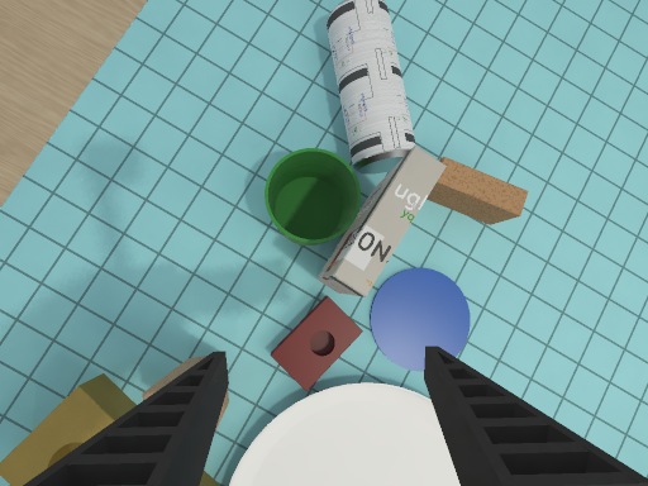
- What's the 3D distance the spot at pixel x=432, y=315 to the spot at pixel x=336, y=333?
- about 86 mm
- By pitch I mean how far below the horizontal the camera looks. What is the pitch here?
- about 82 deg
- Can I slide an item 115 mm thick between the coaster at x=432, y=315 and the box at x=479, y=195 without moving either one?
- no
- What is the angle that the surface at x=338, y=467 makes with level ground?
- about 0 deg
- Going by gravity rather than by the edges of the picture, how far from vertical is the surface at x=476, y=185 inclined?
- about 90 deg
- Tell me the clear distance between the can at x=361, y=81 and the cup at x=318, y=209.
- about 16 mm
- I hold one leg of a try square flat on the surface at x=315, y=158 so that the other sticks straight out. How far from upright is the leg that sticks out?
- about 87 deg
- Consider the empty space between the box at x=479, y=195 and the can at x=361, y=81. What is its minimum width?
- about 16 mm
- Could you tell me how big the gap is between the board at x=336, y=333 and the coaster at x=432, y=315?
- about 10 mm
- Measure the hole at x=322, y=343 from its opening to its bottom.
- about 13 mm
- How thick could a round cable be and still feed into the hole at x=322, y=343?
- about 20 mm
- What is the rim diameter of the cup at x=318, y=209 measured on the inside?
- about 64 mm
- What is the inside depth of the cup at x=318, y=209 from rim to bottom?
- about 59 mm
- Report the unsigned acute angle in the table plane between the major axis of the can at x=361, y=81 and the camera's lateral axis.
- about 80 deg
